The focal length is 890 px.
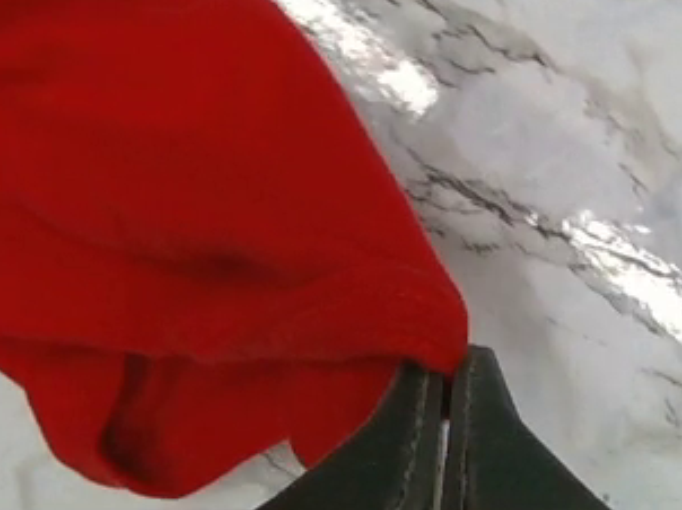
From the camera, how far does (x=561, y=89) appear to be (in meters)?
0.281

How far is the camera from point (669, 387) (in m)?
0.277

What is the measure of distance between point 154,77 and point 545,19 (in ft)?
0.403

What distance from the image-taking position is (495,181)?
0.936 feet

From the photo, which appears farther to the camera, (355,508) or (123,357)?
(123,357)

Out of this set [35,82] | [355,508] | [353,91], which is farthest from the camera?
[353,91]

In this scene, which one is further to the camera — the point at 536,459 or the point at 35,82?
the point at 35,82

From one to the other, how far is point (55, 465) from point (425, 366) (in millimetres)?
213

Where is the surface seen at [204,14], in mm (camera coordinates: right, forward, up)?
(-37, 257, 67)

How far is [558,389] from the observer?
0.928ft

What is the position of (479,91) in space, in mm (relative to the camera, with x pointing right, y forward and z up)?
(45, 286, 53)

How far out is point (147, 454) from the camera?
0.940 ft

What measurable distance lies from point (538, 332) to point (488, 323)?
16 millimetres

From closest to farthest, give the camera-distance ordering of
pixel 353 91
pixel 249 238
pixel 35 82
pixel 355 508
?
pixel 355 508 → pixel 249 238 → pixel 35 82 → pixel 353 91

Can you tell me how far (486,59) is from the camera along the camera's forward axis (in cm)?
28.5

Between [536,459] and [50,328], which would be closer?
[536,459]

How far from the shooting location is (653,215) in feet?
0.908

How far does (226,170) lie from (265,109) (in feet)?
0.063

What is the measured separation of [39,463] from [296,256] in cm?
14.3

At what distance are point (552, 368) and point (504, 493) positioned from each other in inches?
8.12

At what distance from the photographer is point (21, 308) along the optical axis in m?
0.275

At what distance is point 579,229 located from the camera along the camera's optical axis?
28.1cm

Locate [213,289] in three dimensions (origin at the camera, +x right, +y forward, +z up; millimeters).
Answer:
(-34, 254, -10)
